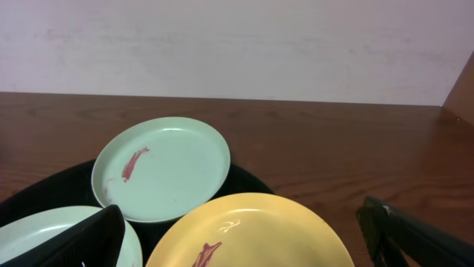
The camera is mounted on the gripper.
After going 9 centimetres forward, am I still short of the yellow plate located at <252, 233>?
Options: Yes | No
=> Yes
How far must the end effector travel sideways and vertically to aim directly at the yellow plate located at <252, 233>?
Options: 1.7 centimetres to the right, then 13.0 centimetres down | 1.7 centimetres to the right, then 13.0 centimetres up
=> 1.7 centimetres to the right, then 13.0 centimetres down
